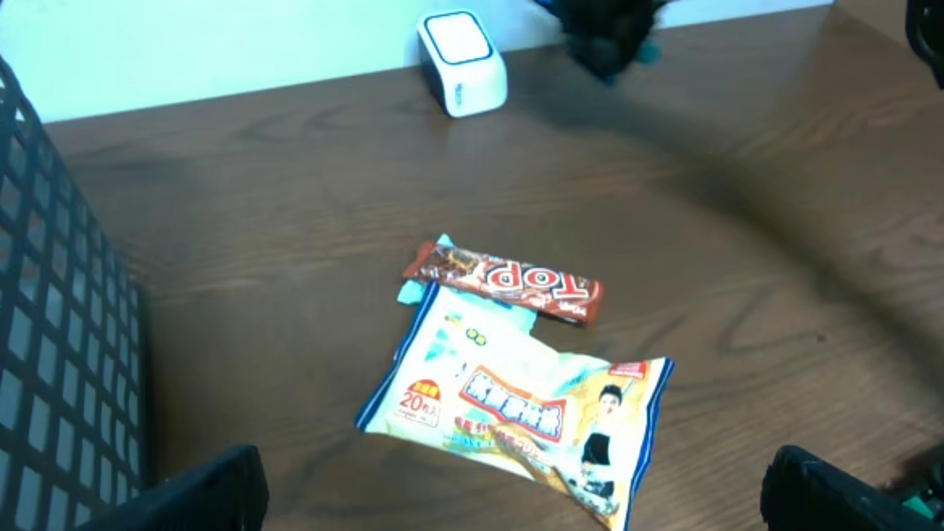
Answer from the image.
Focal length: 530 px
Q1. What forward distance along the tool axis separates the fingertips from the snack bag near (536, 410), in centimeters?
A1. 24.8cm

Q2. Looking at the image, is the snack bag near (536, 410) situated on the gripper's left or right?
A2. right

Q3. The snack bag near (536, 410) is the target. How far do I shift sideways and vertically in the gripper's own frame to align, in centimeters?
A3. 2.0cm right, 18.7cm down

